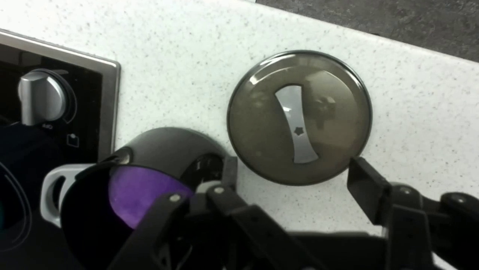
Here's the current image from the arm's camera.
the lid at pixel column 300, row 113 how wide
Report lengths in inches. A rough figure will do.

Somewhere near 4 inches.

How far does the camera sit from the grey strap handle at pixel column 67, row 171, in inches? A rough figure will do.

Roughly 7 inches from the viewpoint.

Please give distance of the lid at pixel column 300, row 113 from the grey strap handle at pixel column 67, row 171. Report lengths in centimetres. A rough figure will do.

About 16 centimetres, straight-line.

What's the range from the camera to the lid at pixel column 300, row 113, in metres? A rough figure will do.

Maybe 0.20 metres.

